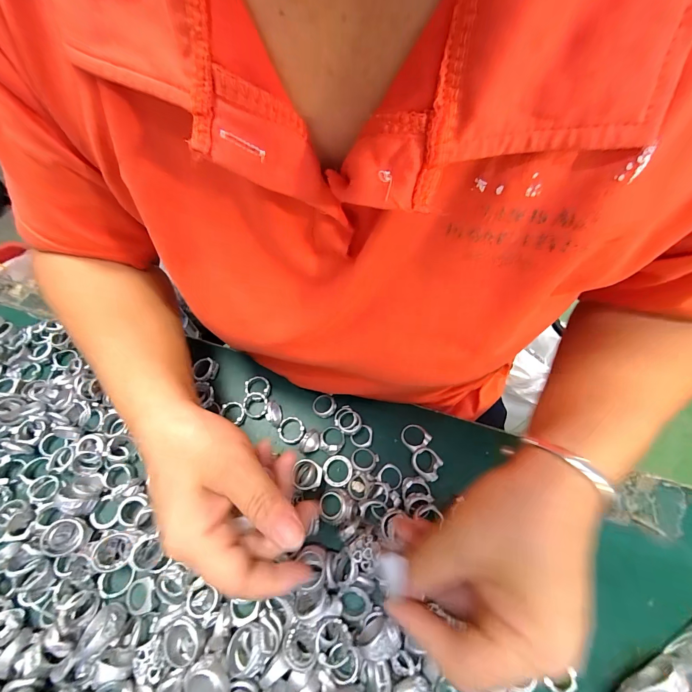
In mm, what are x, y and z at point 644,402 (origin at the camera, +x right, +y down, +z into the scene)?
(157, 30, 172)

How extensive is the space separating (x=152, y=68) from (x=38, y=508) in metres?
0.333

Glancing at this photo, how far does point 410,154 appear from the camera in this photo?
115 millimetres

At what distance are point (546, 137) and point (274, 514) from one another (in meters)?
0.204

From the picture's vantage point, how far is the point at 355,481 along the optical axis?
279 millimetres

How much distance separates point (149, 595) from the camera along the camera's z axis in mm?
241

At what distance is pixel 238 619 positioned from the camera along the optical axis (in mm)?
233

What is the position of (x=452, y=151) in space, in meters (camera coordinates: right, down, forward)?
(0.037, -0.068, 0.114)

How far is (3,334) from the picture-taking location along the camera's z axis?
0.336 metres

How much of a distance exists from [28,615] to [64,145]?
324 mm

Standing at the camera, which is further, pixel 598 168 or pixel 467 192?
pixel 467 192

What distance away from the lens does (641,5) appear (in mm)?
89

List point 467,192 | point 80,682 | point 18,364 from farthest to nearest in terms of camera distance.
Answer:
point 18,364, point 80,682, point 467,192

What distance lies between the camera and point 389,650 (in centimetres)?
21.2

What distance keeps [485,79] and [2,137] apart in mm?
248

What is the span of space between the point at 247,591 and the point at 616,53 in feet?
0.855

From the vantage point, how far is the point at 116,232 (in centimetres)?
23.1

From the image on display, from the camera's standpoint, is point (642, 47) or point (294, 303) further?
point (294, 303)

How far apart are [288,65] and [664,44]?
11.8cm

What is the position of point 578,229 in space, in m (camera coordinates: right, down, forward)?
(0.088, -0.044, 0.124)

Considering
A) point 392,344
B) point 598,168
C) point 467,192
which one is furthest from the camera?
point 392,344

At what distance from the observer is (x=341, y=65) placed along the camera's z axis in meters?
0.122
